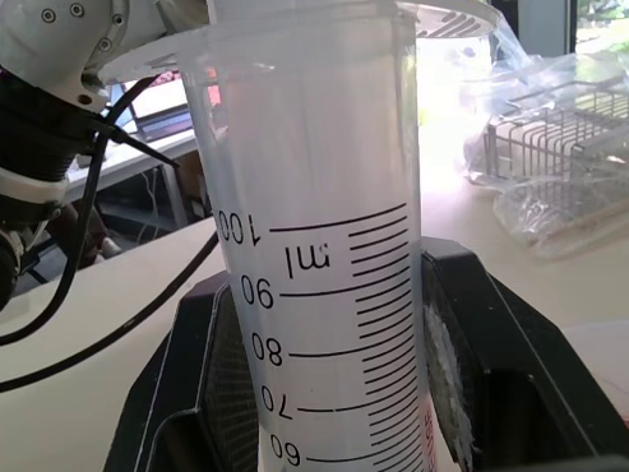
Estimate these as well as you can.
Is the syringe located at column 322, row 250 nearer than 0.2 m to the camera or not? (yes/no)
Answer:
yes
Estimate the camera's range to the spot at pixel column 266, row 240. (in m)
Answer:
approximately 0.073 m
distance camera the spot at pixel column 480, row 132
(in m)
Answer:
approximately 0.529 m
How far apart, point to point, are the spot at pixel column 266, row 240 and the syringe located at column 322, row 250, in m?
Answer:
approximately 0.008 m
Please estimate how far the spot at pixel column 319, row 149 lies from the spot at pixel column 125, row 18. (in m)
Answer:
approximately 0.175 m
What's the camera's distance to the spot at pixel column 319, row 149, in m?
Answer:
approximately 0.069 m
So how far is the spot at pixel column 280, row 69 from the spot at pixel column 288, row 373, in m?
Answer:
approximately 0.045 m
